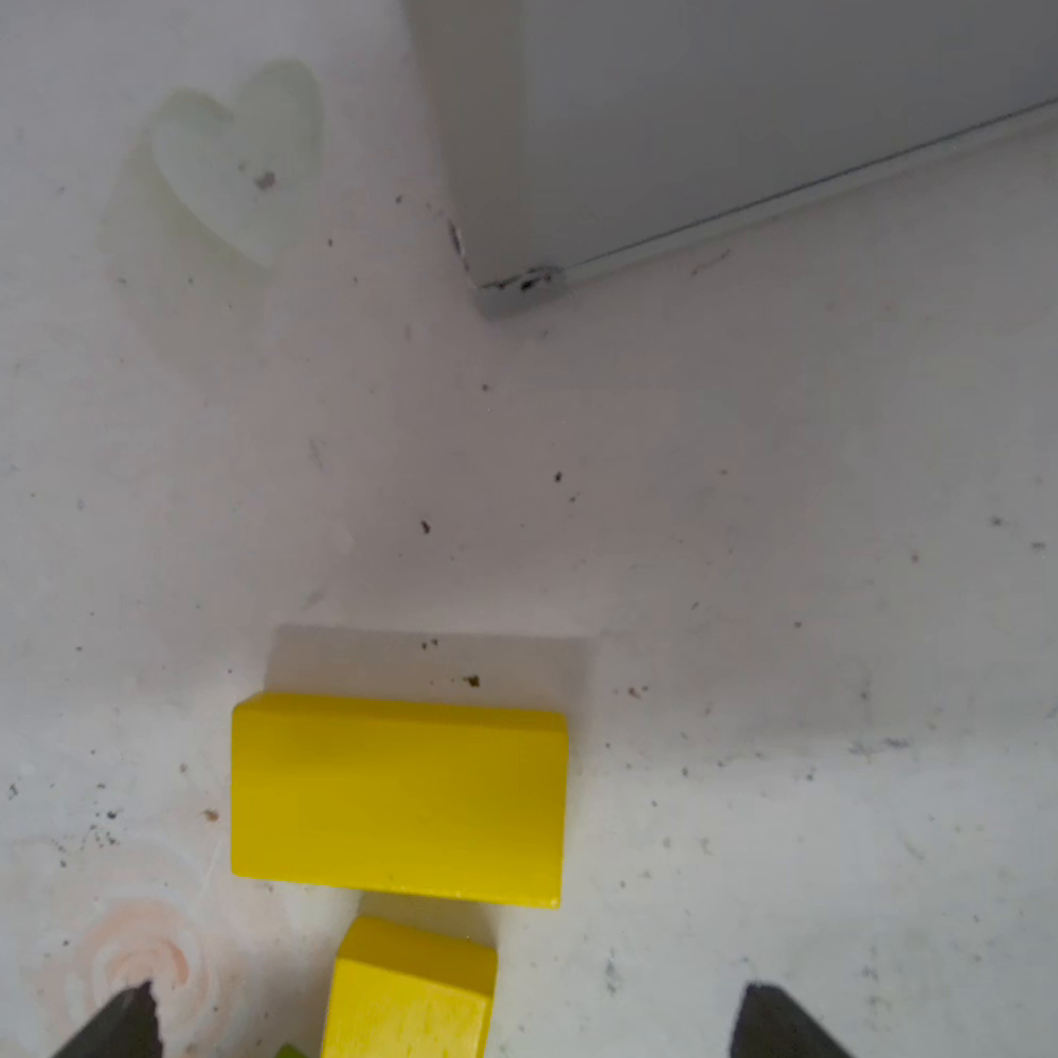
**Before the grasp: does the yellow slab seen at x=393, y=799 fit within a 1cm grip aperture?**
No.

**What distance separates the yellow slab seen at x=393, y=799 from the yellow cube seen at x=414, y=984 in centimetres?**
3.2

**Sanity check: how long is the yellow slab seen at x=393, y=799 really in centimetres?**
5.9

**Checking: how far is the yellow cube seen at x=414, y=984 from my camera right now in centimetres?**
12.8

